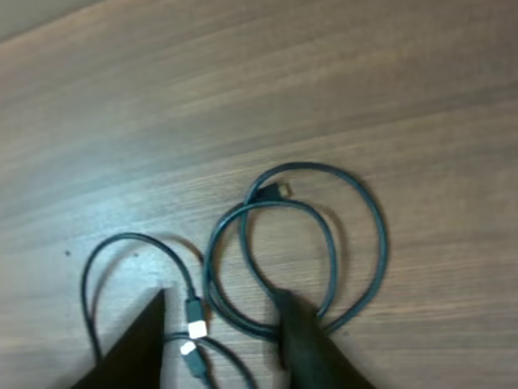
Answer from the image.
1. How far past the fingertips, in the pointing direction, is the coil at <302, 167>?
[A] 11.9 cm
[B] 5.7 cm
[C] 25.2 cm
C
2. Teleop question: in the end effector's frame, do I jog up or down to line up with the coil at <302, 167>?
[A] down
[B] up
A
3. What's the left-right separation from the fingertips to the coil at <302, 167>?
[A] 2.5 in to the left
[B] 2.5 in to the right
B
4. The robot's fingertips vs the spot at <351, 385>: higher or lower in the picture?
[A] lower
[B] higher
B
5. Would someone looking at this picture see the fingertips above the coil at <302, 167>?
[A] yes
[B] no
B
